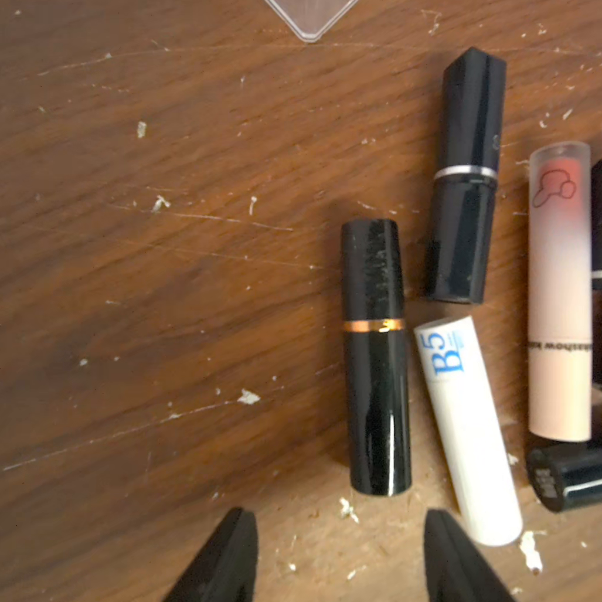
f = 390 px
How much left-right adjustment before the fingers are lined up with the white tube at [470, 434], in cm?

For the white tube at [470, 434]: 4.2 centimeters right.

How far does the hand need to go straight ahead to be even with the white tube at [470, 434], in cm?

3.0 centimeters.

